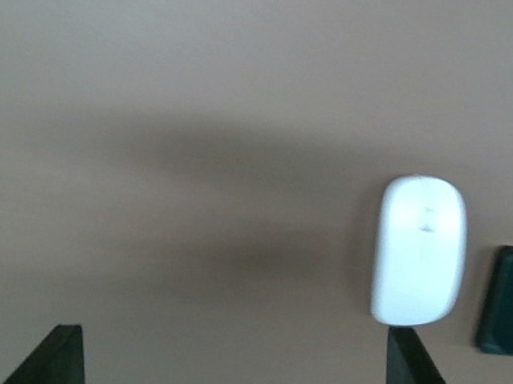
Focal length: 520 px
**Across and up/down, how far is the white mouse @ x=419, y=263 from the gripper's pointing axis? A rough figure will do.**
12 centimeters to the right; 4 centimeters down

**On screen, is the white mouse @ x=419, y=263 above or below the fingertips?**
above

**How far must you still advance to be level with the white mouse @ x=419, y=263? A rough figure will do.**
19 centimeters

